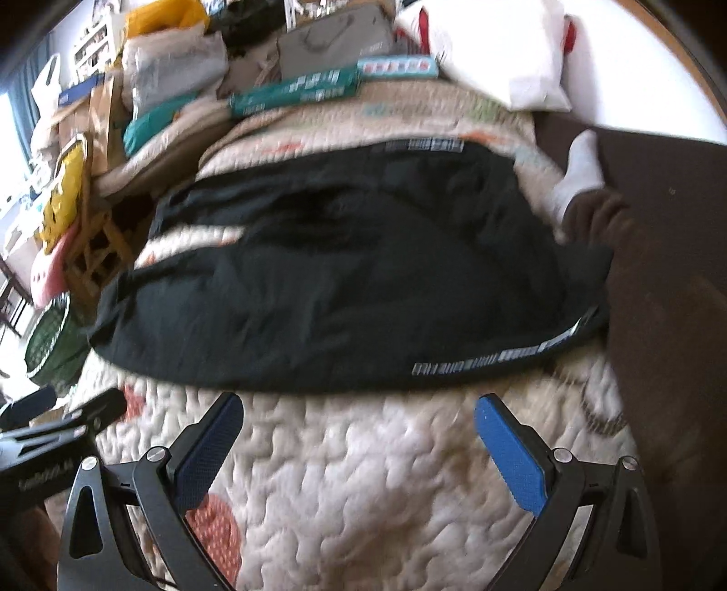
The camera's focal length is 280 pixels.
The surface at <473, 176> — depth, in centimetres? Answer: 28.2 centimetres.
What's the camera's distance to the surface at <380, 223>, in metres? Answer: Somewhere near 0.229 metres.
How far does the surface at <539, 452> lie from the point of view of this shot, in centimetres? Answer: The surface at <539, 452> sits about 6.3 centimetres away.
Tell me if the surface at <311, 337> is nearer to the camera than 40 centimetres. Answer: yes
